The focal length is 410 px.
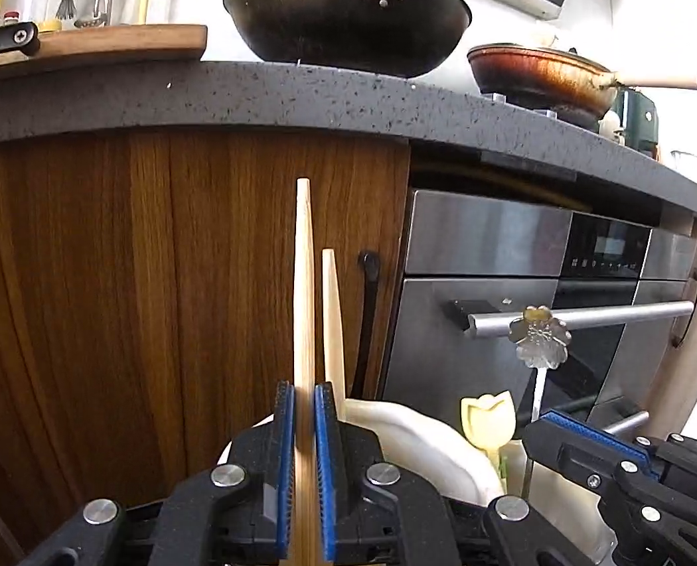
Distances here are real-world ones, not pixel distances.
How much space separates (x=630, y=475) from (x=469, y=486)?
0.199 feet

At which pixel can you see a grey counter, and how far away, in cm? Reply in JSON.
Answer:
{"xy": [240, 95], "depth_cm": 23.8}

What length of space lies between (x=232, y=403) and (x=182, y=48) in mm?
291

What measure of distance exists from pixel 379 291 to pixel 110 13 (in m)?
0.781

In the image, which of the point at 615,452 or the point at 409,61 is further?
the point at 409,61

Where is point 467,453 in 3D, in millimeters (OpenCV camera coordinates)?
(39, 53, 118)

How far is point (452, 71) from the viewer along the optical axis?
2.858ft

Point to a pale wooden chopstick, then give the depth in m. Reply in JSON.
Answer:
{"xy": [303, 288], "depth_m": 0.148}

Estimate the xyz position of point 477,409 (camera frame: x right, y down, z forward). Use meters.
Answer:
(0.060, 0.057, 0.175)

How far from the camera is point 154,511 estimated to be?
0.218 ft

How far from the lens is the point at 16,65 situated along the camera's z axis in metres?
0.155

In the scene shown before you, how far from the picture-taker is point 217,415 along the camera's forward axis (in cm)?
34.7

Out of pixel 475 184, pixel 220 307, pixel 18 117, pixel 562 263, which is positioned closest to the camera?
pixel 18 117

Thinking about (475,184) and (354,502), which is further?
(475,184)

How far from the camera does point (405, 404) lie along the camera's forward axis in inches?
16.14

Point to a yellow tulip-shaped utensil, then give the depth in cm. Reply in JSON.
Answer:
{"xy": [489, 424], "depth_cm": 17.1}

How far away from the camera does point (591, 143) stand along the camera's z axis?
1.112 feet

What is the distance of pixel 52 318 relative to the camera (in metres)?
0.269

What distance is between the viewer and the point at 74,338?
0.281 metres

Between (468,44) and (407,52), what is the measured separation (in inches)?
21.02
